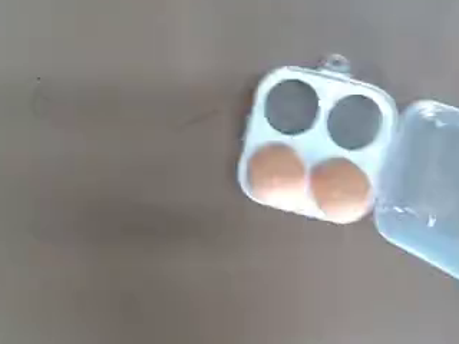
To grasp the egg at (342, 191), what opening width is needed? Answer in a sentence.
Side to side, the width of the egg at (342, 191) is about 3.9 cm.
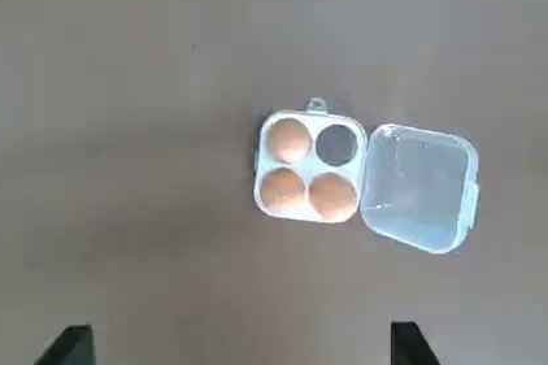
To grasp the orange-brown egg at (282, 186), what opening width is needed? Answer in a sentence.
Side to side, the width of the orange-brown egg at (282, 186) is about 4.0 cm.
